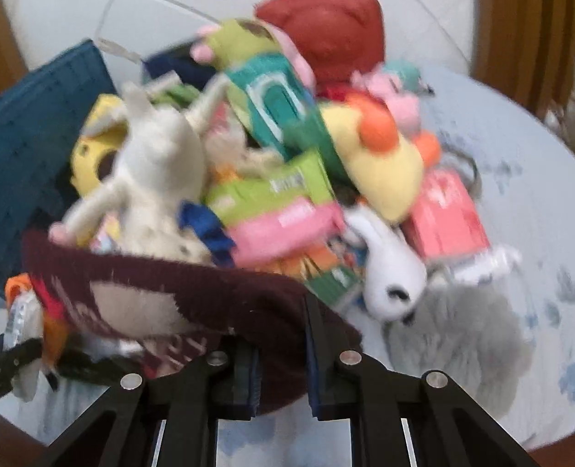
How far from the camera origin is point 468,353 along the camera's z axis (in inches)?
6.94

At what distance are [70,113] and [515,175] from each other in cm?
81.8

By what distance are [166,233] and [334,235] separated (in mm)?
161

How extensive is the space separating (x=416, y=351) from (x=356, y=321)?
77 mm

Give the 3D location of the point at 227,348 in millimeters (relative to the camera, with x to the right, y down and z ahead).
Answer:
(-19, 37, 83)

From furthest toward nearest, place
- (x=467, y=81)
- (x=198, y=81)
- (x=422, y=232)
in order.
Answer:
1. (x=467, y=81)
2. (x=198, y=81)
3. (x=422, y=232)

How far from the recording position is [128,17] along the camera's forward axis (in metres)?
0.53

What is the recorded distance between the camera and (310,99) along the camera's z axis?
39.8 cm

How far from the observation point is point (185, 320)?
0.08 metres

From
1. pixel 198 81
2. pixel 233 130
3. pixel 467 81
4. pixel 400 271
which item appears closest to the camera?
pixel 400 271

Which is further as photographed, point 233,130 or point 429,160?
point 233,130

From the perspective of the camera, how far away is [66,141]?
387 mm

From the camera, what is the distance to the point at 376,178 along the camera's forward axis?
0.24 meters

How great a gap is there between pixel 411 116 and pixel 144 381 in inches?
18.51

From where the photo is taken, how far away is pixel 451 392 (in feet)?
0.18

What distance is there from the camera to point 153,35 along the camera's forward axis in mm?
591

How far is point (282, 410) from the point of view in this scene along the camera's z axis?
0.737 ft

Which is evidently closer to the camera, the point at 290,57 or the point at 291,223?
the point at 291,223

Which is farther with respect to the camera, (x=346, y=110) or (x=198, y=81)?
(x=198, y=81)

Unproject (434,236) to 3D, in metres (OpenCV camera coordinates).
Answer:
(0.144, 0.003, 0.250)

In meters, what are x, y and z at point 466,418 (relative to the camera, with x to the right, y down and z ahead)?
(0.044, 0.046, 0.048)

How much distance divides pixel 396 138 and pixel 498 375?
0.23m

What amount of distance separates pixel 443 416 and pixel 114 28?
3.183 feet
